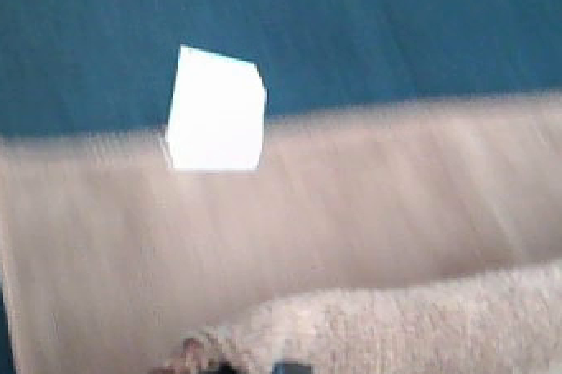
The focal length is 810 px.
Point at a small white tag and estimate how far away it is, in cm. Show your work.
Pixel: (220, 94)
Endpoints: (170, 106), (263, 119)
Size in the image = sqrt((263 - 170)**2 + (119 - 106)**2) = 94 px
Actual size ~ 3.1 cm
Distance = focal length * actual size / size in the image = 810 * 3.1 / 94 = 26.7 cm
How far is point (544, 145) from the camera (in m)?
0.294
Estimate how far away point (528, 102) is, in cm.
29.8
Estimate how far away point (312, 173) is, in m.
0.264
